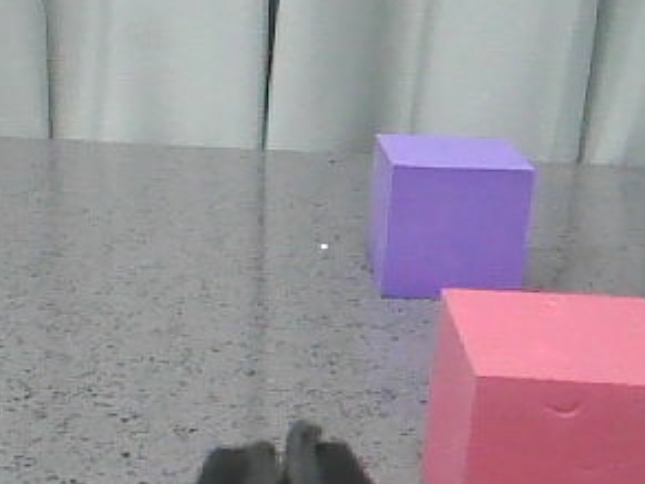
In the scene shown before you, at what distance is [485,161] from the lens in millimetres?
466

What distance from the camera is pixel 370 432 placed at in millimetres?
353

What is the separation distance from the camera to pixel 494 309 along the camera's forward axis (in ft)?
0.986

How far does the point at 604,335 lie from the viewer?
0.288m

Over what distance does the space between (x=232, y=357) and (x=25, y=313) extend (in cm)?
9.1

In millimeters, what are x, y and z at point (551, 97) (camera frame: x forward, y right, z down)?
(714, 149, -94)

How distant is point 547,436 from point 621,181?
46.4cm

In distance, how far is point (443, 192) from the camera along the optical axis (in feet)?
1.509

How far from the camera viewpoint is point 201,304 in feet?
1.480

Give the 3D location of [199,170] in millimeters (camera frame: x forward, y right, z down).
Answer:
(667, -76, -44)

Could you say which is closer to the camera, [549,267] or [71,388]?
[71,388]

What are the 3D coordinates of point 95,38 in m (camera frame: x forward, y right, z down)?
(0.699, -0.147, -0.132)

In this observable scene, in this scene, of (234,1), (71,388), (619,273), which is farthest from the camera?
(234,1)

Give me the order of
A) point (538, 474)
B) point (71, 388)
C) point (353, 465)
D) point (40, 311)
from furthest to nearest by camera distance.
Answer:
point (40, 311) > point (71, 388) > point (538, 474) > point (353, 465)

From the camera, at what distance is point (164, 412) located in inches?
14.04

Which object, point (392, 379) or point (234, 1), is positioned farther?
point (234, 1)

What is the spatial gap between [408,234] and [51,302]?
6.04 inches

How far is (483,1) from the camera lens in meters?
0.696

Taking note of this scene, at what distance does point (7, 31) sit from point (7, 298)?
0.297m

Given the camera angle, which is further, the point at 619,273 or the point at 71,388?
the point at 619,273

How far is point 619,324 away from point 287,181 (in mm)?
374

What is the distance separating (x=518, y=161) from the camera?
469 millimetres

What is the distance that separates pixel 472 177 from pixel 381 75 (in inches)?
11.04
